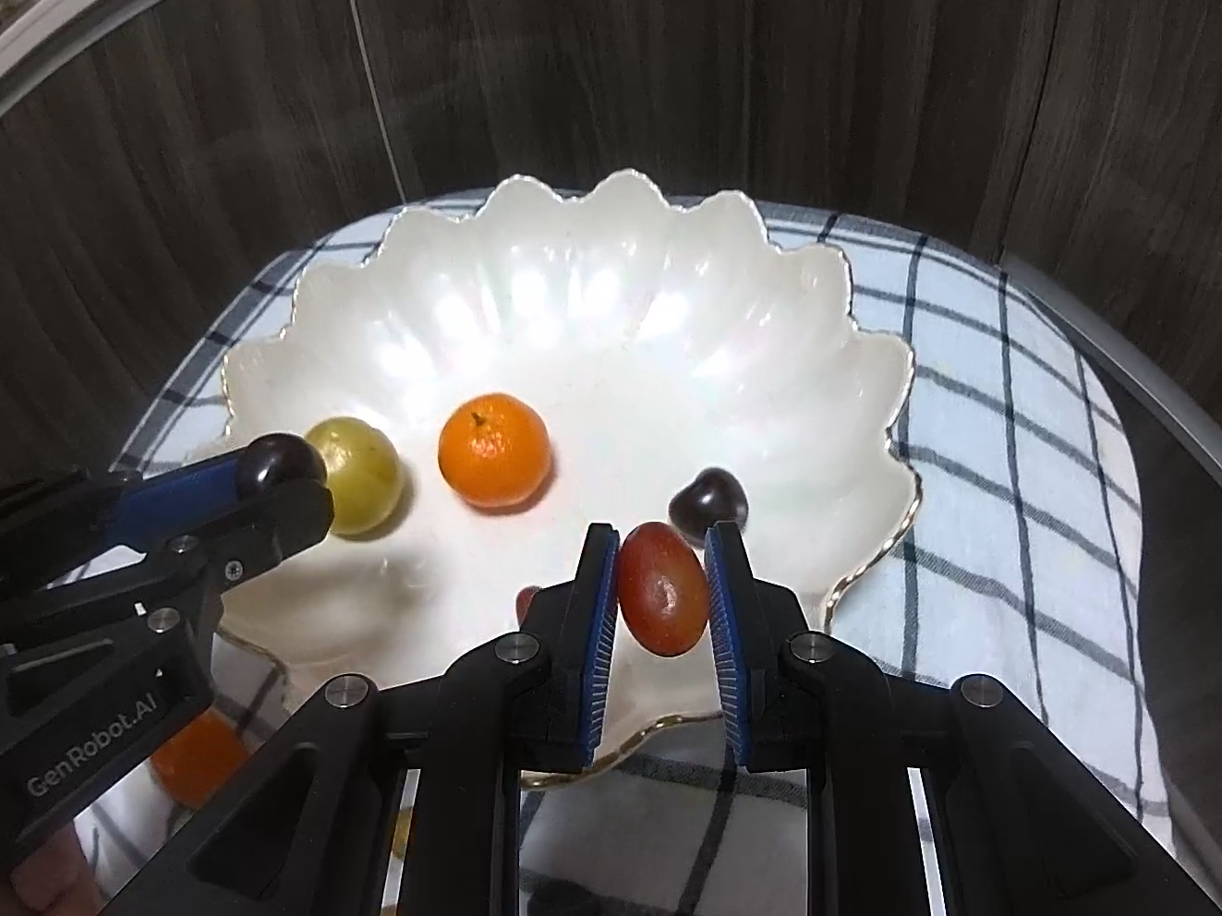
The small red oval fruit at (660, 577) reaches the small orange at (491, 443) after moving, by the camera's directions, 6 cm to the left, 2 cm up and 10 cm forward.
Which way the yellow-green round fruit at (363, 468) moves to reach the small red oval fruit at (660, 577), left or right in the image: right.
Pushing the yellow-green round fruit at (363, 468) to the small red oval fruit at (660, 577) moves it, in depth from the camera, closer
